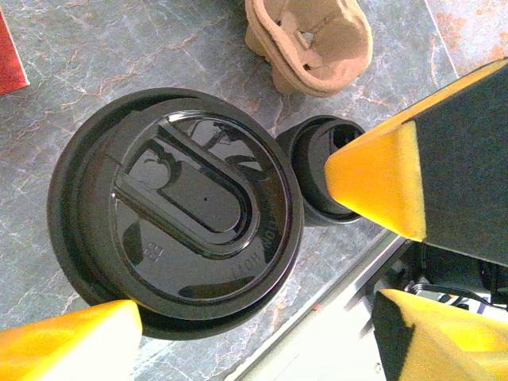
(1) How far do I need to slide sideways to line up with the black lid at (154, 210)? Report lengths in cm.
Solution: Estimate: 3.3 cm to the left.
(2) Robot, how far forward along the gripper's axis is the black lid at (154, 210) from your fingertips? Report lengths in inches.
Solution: About 0.8 in.
